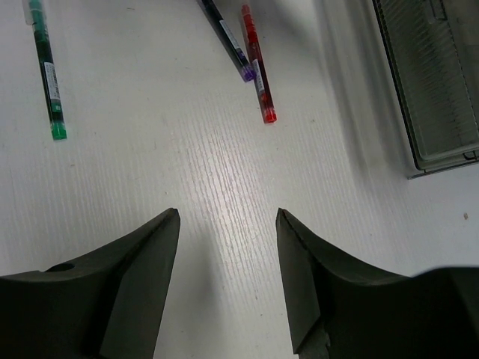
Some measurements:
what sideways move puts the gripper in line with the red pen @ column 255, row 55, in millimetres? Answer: 19 millimetres to the right
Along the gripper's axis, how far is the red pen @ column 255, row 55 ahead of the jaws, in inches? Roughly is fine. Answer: roughly 7 inches
